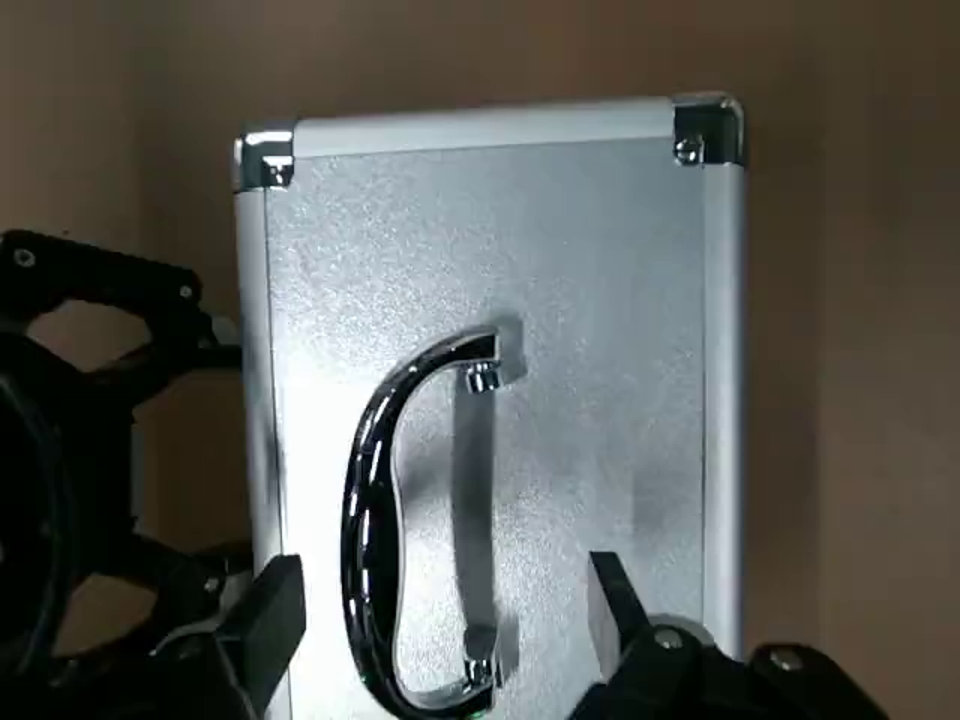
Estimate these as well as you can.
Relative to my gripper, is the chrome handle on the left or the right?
Compared with the jaws, the chrome handle is off to the left.

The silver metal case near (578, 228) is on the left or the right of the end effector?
The side of the gripper that the silver metal case is on is the right.

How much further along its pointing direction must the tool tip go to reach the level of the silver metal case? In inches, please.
The approach depth from the fingertips to the silver metal case is about 1.1 in.

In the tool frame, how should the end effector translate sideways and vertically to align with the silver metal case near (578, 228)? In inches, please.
The in-plane displacement from the gripper axis to the silver metal case near (578, 228) amounts to 1.5 in right and 3.6 in up.

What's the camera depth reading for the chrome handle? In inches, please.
The camera depth at the chrome handle is 5.9 in.

